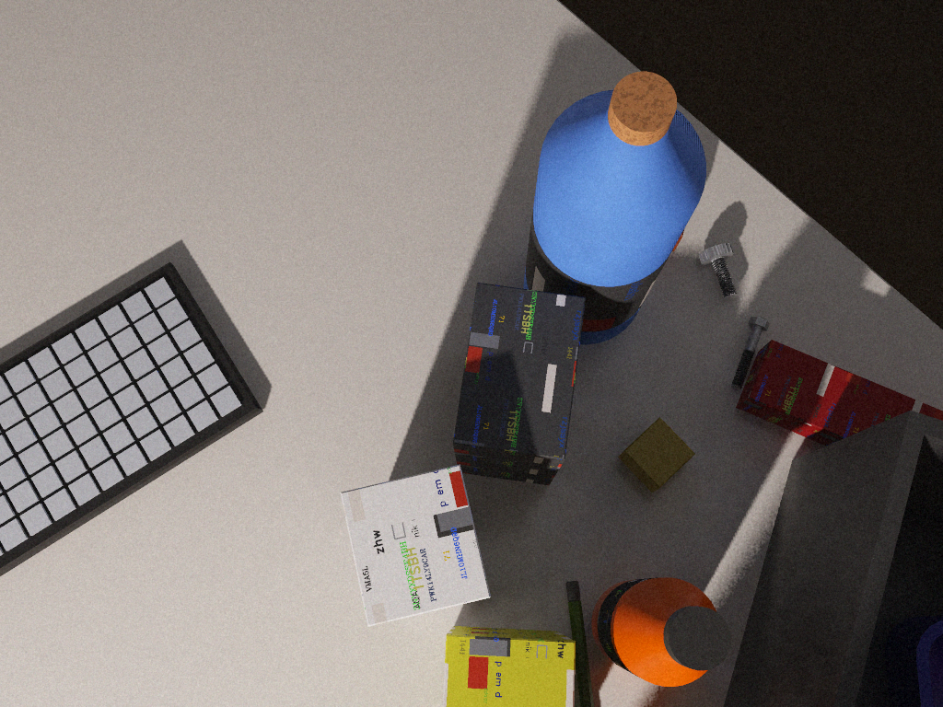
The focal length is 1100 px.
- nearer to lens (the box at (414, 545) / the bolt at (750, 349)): box
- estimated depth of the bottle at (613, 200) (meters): 0.547
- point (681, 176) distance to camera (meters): 0.550
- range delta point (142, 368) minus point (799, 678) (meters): 0.181
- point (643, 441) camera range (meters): 0.747
